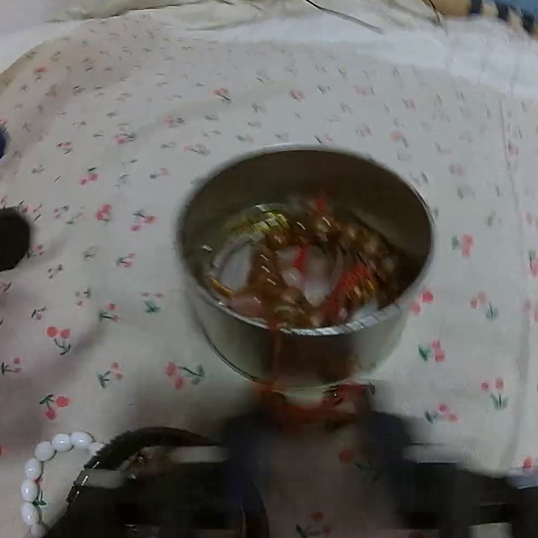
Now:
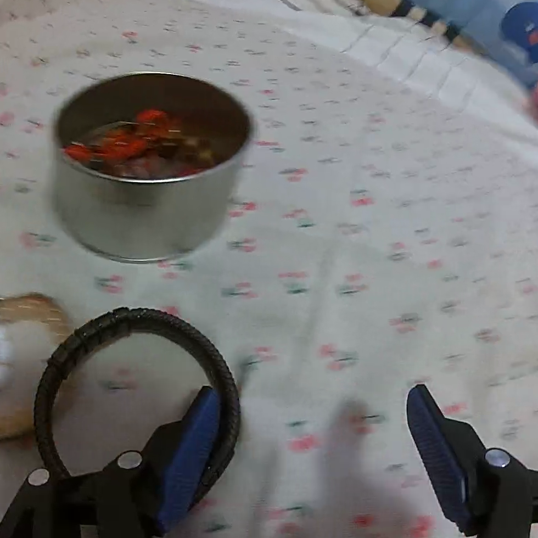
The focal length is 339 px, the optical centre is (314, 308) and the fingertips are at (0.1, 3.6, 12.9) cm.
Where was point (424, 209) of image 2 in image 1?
out of view
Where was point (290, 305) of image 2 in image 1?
[493, 425]
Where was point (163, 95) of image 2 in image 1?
[298, 172]
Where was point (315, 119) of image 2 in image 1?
[456, 164]
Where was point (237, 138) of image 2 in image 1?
[417, 234]
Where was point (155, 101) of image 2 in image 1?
[289, 180]
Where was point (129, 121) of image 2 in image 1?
[263, 205]
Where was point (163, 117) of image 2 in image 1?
[308, 205]
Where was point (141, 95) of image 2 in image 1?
[272, 176]
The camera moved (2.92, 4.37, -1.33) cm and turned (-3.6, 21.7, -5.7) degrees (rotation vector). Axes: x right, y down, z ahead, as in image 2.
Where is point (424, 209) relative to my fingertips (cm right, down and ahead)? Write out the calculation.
Same point in image 1: out of view, so can't triangulate
Depth by eye: about 23.2 cm
Right of the camera: about 8.1 cm
Down from the camera: about -7.2 cm
Offset = (right, down, depth) - fingertips = (8.1, -7.2, 23.2) - (0.1, 3.6, 12.9) = (8.0, -10.8, 10.3) cm
If I closed now, would that point be between the fingertips? no
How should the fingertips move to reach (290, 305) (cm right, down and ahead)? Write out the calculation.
Same point in image 1: (493, 425)
Lens distortion: too large to triangulate
Depth by eye: about 15.2 cm
Right of the camera = (x - centre x) * depth / focal length = (290 - 314) * 15.2 / 339 = -1.1 cm
Down from the camera = (y - centre y) * depth / focal length = (305 - 308) * 15.2 / 339 = -0.1 cm
Offset = (right, down, depth) - fingertips = (-1.1, -0.1, 15.2) - (0.1, 3.6, 12.9) = (-1.2, -3.7, 2.3) cm
If I closed now, would that point be between the fingertips? no
